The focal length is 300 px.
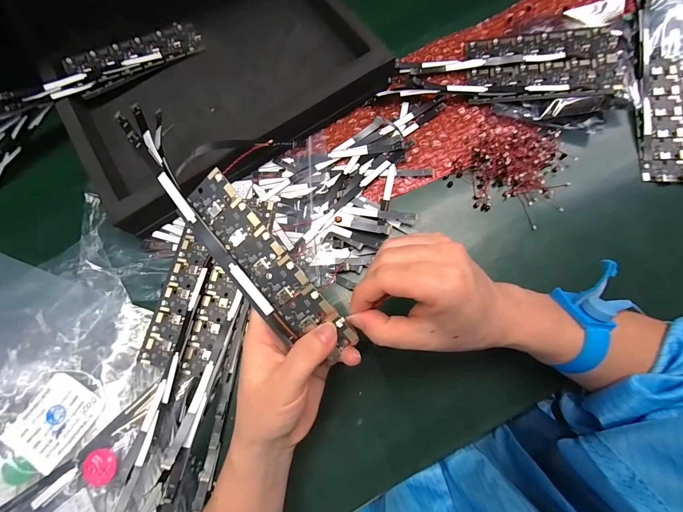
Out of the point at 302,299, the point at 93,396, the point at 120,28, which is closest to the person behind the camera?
the point at 302,299

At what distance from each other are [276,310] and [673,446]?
21.7 centimetres

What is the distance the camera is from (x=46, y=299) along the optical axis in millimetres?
265

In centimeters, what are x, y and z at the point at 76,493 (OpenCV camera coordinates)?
(-20.0, 18.0, 22.7)

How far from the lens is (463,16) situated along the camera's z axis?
0.33 meters

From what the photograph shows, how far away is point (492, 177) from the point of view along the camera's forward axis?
11.04 inches

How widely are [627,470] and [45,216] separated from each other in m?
0.51

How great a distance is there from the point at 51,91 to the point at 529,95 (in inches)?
17.97

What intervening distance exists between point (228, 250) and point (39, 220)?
277 mm

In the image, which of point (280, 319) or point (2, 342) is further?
point (2, 342)

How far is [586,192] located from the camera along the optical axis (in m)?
0.27

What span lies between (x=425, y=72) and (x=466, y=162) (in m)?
0.11

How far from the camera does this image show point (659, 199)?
0.888 ft

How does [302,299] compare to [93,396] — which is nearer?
[302,299]

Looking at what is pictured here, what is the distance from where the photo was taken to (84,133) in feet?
0.91

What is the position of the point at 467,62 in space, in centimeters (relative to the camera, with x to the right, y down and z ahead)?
(12.7, -19.5, 30.2)

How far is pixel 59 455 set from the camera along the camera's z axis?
0.23m

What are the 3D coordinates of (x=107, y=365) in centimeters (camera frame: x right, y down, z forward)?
(-19.4, 9.1, 24.9)

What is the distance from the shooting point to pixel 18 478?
9.04 inches

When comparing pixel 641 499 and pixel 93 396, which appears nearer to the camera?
pixel 641 499

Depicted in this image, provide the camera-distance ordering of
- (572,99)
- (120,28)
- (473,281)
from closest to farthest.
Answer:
(473,281) < (572,99) < (120,28)

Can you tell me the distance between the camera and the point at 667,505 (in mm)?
143

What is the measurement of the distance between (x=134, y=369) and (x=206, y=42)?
335mm
